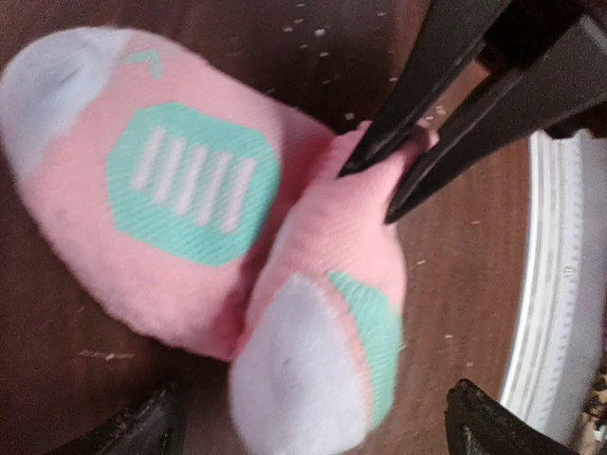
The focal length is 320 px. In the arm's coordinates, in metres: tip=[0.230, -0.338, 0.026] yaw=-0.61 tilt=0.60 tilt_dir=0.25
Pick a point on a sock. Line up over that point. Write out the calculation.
Sock: at (161, 172)
Going straight down, the gripper lands at: (290, 376)
Gap right in the picture ≈ -0.045 m
Gap up in the picture ≈ 0.069 m
Picture right, in the arm's axes = (cos(yaw), sin(yaw)) = (cos(-0.61), sin(-0.61)) = (0.820, -0.573)
Picture up, in the arm's axes = (-sin(yaw), cos(yaw)) = (0.573, 0.820)
Move = gap right * picture right + gap up * picture up = -0.045 * (0.820, -0.573) + 0.069 * (0.573, 0.820) = (0.003, 0.082) m
Target = tip + move = (0.230, -0.338) + (0.003, 0.082) = (0.233, -0.256) m
Length of the move = sqrt(0.003^2 + 0.082^2) = 0.082 m
Already lined up (within 0.02 m)? 0.082 >= 0.02, so no
